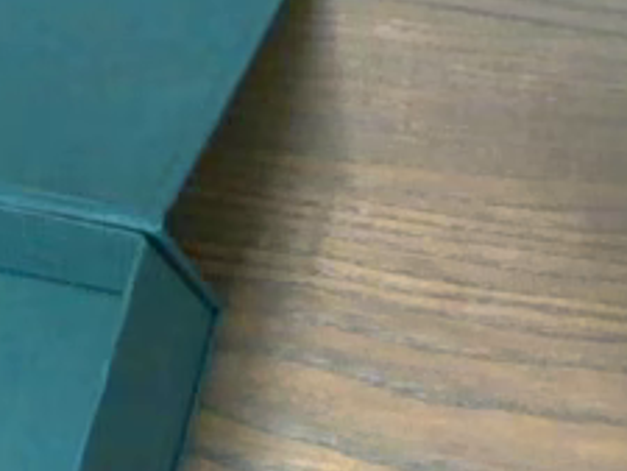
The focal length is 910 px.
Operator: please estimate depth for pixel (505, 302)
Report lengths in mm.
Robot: 311mm
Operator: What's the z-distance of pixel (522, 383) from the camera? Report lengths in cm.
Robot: 30.1cm
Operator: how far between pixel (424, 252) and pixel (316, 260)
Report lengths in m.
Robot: 0.039m
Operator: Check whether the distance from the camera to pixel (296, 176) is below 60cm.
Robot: Yes
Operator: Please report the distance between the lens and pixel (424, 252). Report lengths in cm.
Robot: 32.1cm
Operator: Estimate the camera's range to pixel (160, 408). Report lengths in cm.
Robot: 28.1cm
